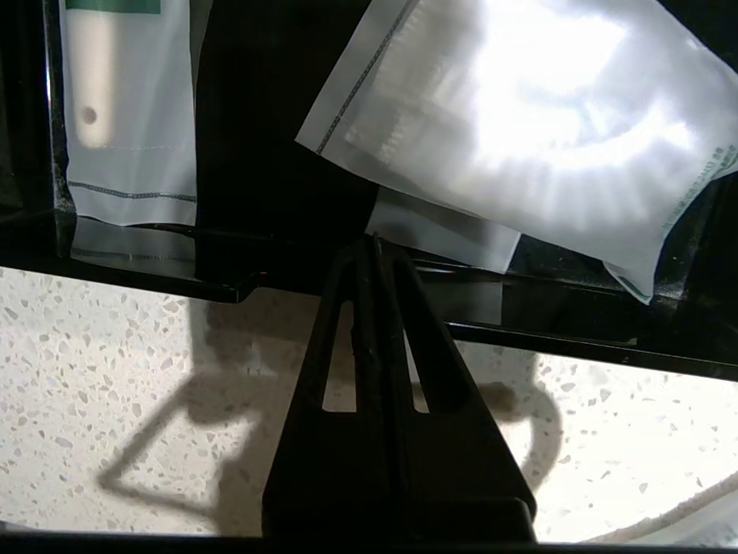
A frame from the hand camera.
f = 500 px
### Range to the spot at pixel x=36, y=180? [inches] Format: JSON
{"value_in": 6.0}

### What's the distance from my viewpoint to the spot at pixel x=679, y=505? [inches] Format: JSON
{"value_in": 6.8}

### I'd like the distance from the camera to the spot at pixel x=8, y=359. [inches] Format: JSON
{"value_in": 7.0}

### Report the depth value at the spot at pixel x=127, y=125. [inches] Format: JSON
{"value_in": 5.7}

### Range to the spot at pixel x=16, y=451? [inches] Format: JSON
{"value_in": 7.4}

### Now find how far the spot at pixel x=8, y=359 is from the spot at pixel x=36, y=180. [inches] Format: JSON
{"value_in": 2.9}

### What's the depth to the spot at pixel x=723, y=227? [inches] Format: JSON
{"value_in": 5.7}

